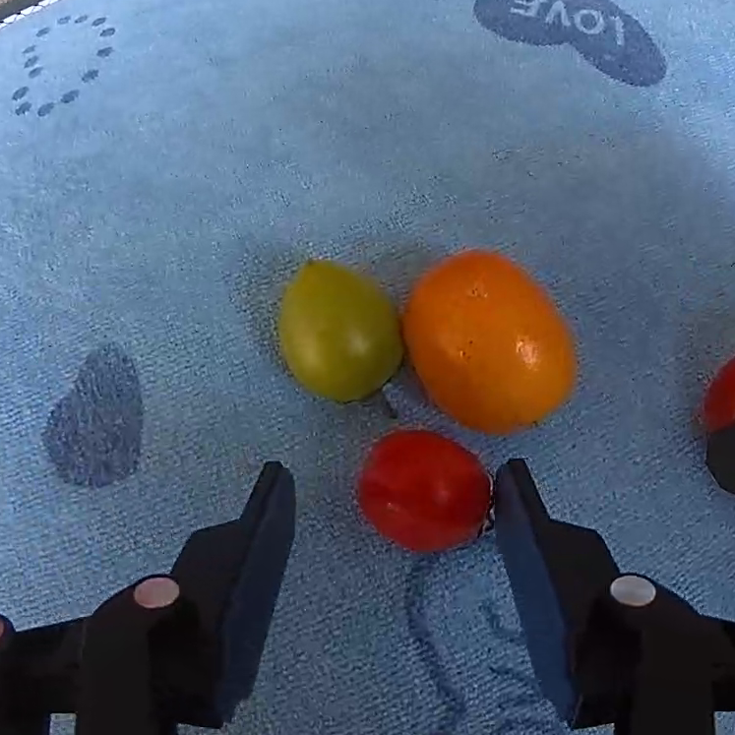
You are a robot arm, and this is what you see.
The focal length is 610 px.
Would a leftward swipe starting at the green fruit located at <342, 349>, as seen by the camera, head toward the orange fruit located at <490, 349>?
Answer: no
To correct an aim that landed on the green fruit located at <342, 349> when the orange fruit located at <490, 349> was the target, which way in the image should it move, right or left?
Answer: right
